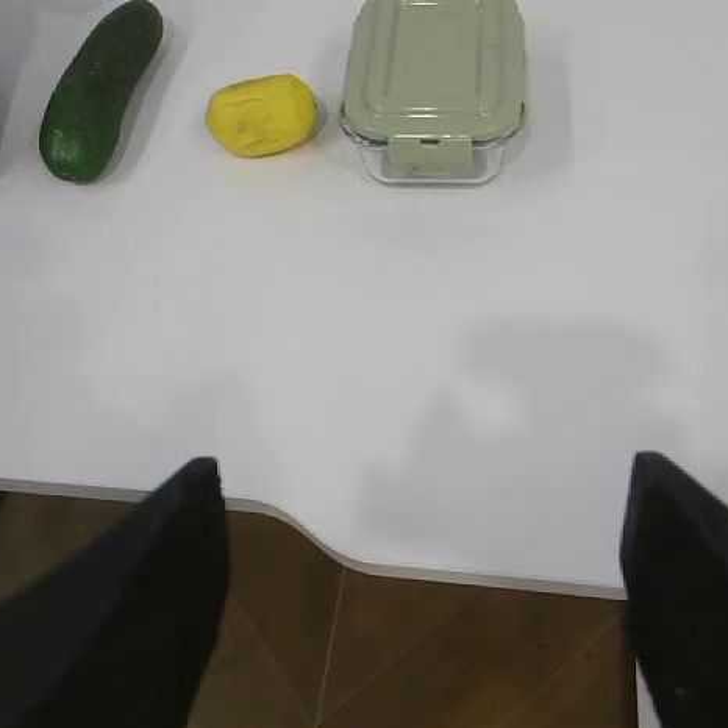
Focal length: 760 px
Seen from the wrist camera, the lemon is offset from the fingertips by 9.1 cm left.
Right now, the cucumber at x=78, y=133 is 43.5 cm from the gripper tips.
For the fingertips to be even with the lemon, the arm must advance 38.9 cm.
